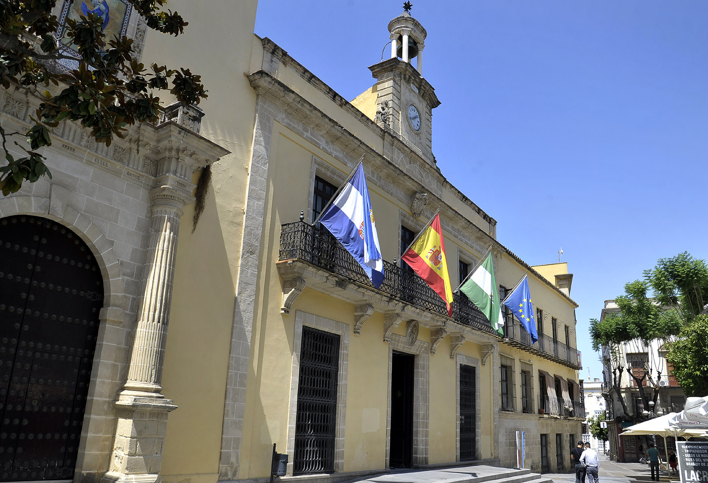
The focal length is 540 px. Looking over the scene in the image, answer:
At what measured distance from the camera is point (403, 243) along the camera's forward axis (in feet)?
48.2

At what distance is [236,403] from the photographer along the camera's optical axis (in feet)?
29.2

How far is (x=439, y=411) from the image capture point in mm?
14703

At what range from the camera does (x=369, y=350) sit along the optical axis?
12266 millimetres

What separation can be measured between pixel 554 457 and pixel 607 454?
45855mm

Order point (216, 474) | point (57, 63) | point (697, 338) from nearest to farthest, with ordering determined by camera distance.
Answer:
point (57, 63)
point (216, 474)
point (697, 338)

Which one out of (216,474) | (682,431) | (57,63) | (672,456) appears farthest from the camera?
(672,456)

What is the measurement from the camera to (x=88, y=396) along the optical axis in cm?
680

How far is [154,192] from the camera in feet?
25.6

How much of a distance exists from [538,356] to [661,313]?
51.9 ft

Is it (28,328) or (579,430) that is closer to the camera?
(28,328)

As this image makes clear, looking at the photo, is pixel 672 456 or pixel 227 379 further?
pixel 672 456

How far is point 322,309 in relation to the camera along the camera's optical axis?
1109 centimetres

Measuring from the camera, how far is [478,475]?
1266 centimetres

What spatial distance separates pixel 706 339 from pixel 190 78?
20318 mm

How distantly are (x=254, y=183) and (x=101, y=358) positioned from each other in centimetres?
422

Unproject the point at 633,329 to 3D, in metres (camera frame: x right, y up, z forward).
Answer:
(17.55, -5.49, 34.16)

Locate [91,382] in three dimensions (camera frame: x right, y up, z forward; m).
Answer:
(-3.27, -1.76, 6.79)

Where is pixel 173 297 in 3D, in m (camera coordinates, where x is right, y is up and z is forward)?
(-2.71, -0.84, 8.21)

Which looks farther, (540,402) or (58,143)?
(540,402)

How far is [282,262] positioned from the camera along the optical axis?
33.0 feet

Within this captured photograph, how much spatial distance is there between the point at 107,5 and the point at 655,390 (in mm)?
37986

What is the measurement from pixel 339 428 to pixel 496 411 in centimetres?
873
